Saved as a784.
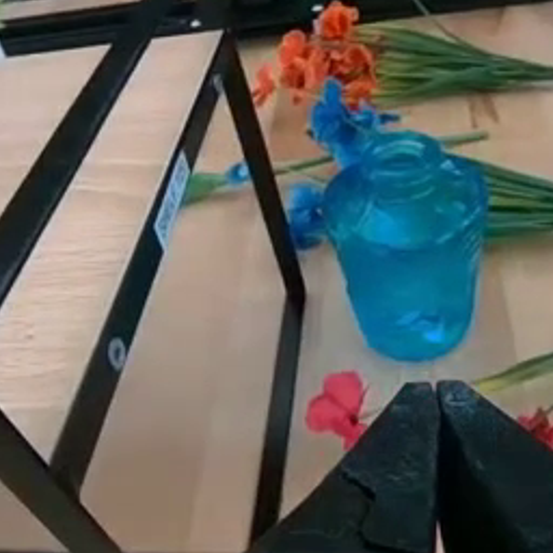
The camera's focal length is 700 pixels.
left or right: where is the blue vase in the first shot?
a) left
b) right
b)
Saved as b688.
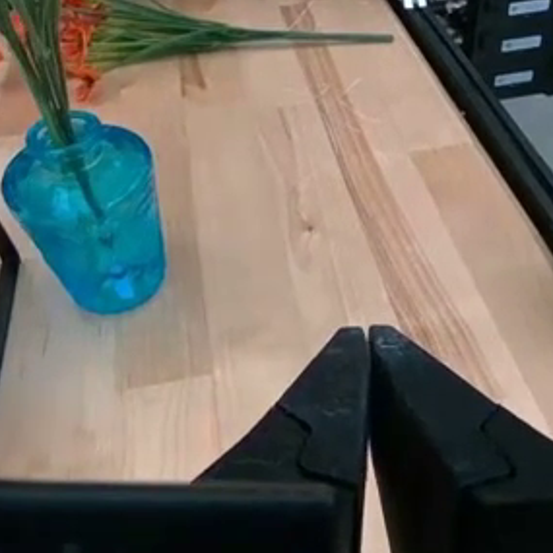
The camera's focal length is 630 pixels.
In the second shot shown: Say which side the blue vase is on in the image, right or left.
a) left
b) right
a)
